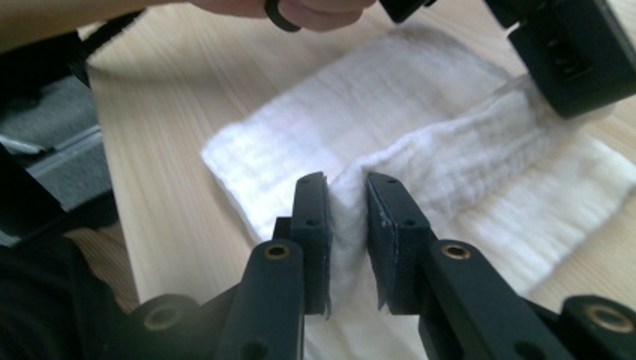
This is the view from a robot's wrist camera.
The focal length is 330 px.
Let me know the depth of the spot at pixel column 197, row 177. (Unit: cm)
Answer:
17.5 centimeters.
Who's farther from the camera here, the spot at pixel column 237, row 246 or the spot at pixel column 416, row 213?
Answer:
The spot at pixel column 237, row 246.
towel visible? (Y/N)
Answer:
Y.
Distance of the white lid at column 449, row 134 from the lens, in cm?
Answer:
I can't answer that: there isn't a white lid in the photo.
